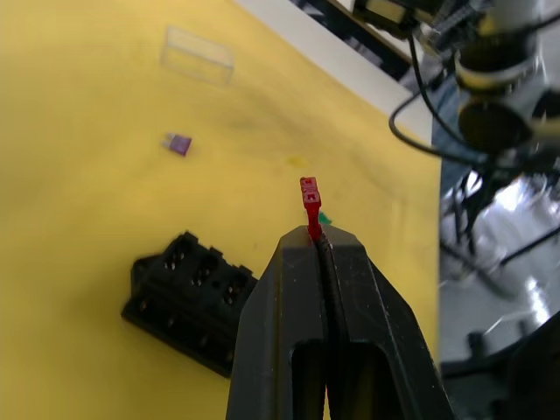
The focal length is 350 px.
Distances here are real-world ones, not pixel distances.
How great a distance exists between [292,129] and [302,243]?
294 millimetres

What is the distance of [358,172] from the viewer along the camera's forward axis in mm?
368

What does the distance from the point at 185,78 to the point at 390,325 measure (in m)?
0.32

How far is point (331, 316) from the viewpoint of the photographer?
0.06m

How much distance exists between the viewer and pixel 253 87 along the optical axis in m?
0.37

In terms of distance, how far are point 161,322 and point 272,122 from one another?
0.24 m

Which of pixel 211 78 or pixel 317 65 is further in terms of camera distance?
pixel 317 65

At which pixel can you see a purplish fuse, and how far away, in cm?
[178,143], 25.9 cm

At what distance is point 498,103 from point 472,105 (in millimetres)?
24

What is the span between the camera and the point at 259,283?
0.07 meters

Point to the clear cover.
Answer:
(197, 55)

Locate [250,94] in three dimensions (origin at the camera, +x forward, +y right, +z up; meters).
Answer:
(0.361, -0.031, 0.116)

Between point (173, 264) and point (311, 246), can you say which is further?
point (173, 264)

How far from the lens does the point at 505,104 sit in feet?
1.03

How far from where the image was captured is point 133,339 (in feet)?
0.53

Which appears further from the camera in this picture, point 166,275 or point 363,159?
point 363,159

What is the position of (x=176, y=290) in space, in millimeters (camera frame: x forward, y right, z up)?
(161, -49, -40)

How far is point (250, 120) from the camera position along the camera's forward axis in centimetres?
33.2

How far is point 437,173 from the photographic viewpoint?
0.46 m
